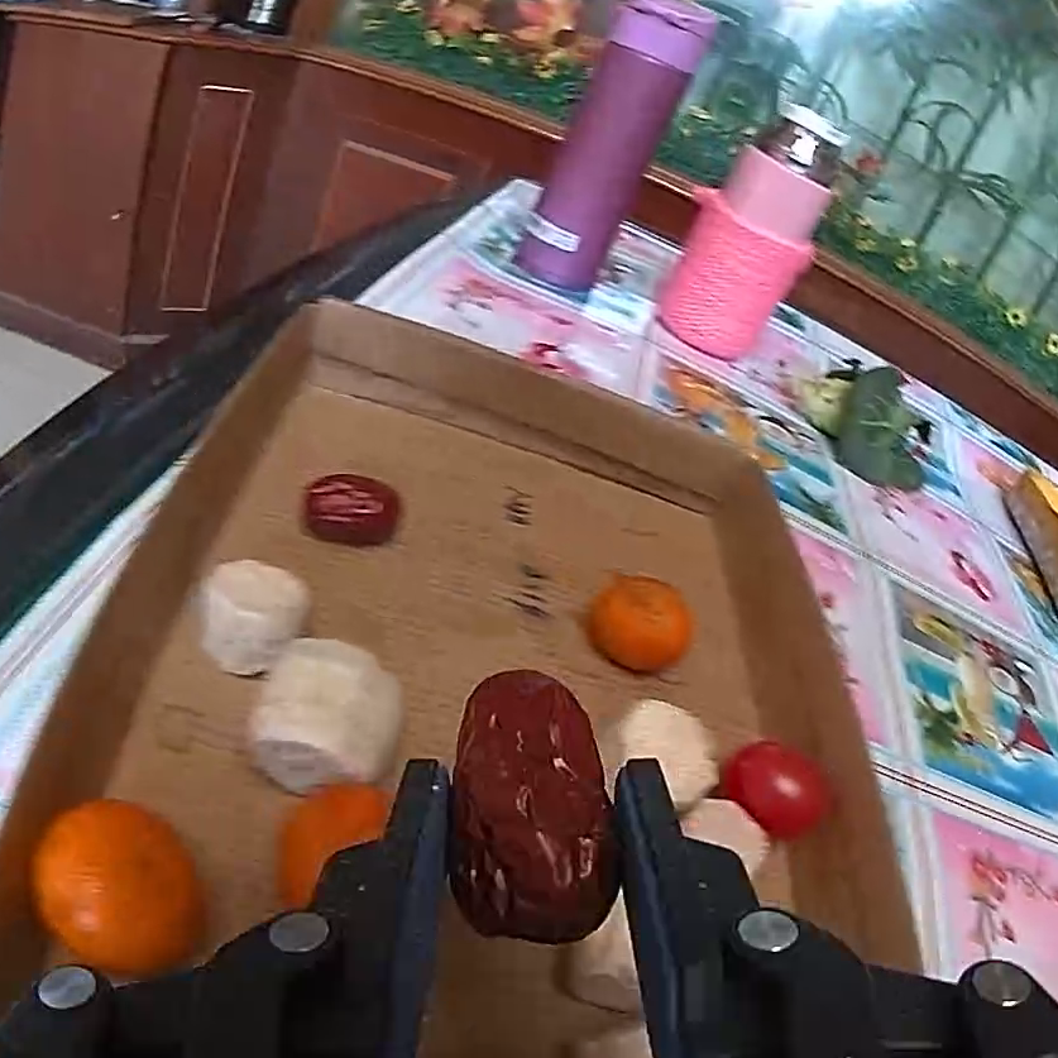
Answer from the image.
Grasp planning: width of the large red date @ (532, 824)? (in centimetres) around 2.3 centimetres
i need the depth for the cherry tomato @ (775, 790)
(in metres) around 0.207 metres
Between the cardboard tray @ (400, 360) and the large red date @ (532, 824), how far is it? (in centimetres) around 24.3 centimetres
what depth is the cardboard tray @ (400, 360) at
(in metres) around 0.305 metres
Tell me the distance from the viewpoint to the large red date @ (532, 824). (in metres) around 0.102 metres
